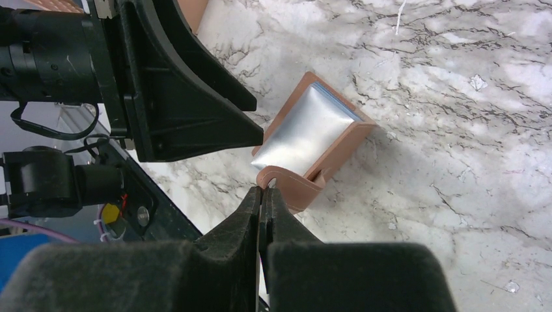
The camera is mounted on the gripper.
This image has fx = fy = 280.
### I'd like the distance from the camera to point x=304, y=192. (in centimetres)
18 centimetres

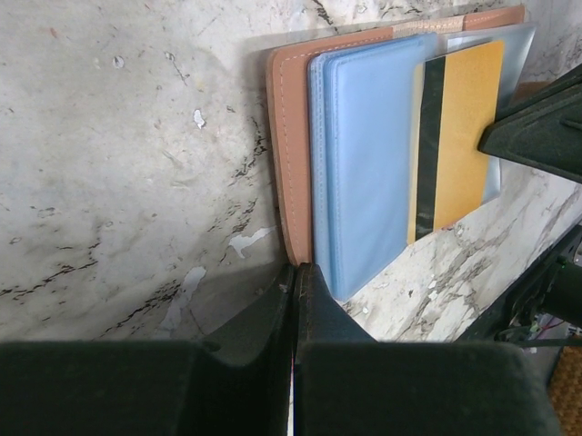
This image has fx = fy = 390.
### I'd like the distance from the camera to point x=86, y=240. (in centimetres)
10 centimetres

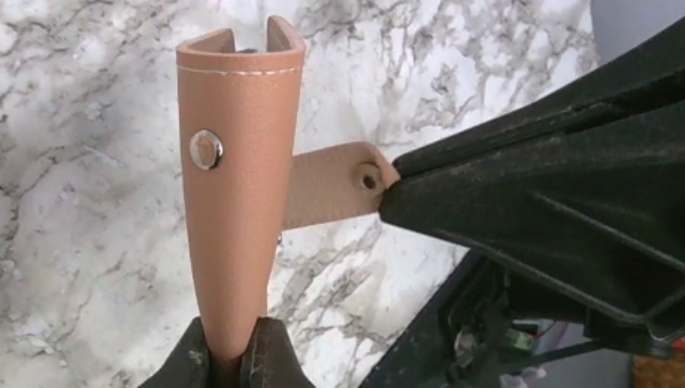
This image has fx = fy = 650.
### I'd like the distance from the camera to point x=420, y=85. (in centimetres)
43 centimetres

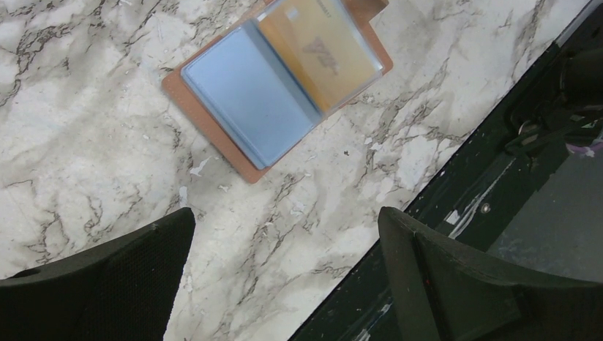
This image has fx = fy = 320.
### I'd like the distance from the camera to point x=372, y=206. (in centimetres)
31 centimetres

